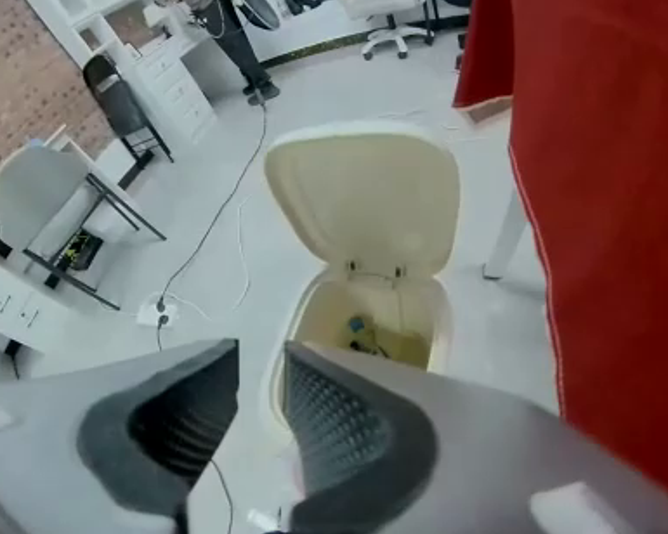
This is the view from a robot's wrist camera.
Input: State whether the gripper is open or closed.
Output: Partly open
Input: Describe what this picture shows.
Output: A two-fingered gripper is held above a bin with its lid raised on a pale floor, with a red cloth to the right and chairs, drawers, cables and a person's legs in the background.
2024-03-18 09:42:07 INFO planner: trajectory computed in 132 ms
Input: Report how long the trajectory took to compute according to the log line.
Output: The trajectory took 132 ms to compute.
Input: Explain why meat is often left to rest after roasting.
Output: Resting lets the juices settle back through the meat, so less runs out when it is carved.
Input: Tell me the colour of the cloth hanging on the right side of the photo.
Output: The cloth hanging on the right is red.
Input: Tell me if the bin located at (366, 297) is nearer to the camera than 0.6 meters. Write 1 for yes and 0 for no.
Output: 1
